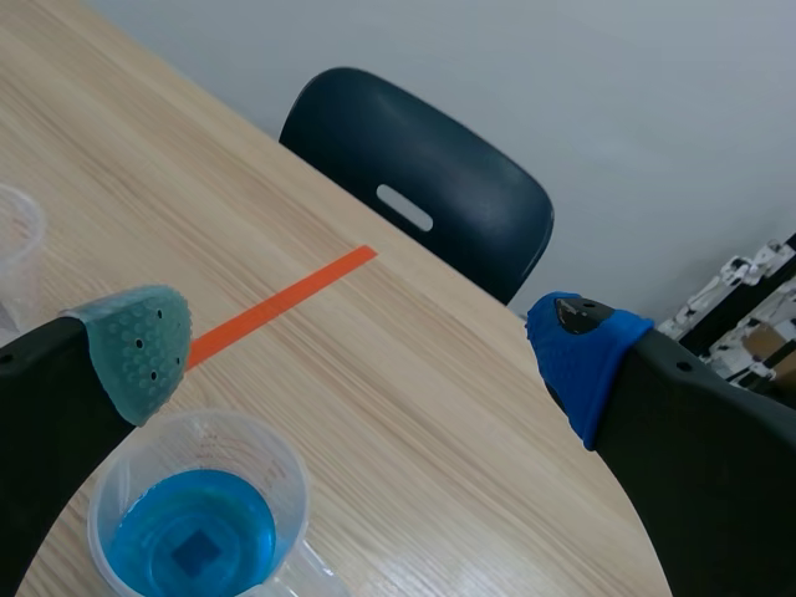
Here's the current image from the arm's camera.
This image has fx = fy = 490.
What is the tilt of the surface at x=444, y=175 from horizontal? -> approx. 63 degrees
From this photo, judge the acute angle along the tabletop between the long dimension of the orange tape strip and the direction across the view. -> approx. 55 degrees
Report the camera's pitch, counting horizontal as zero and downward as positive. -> approx. 40 degrees
